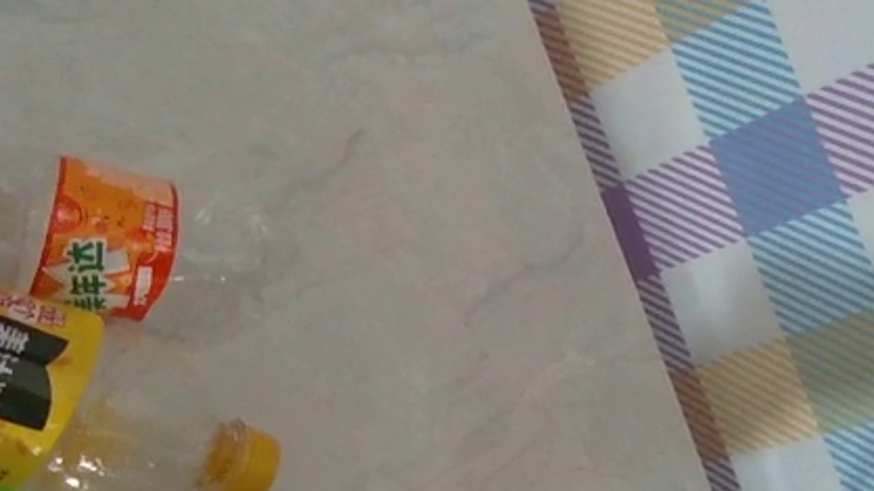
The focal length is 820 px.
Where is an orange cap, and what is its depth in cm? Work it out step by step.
Position in the image: (241, 473)
Endpoints: (209, 455), (274, 476)
Apparent size = sqrt((274 - 209)^2 + (476 - 455)^2) = 68 px
Physical size ≈ 2.6 cm
Distance = focal length * physical size / apparent size = 820 * 2.6 / 68 = 31.4 cm
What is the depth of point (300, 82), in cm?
45.5
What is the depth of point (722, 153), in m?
0.688
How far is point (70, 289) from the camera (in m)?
0.285
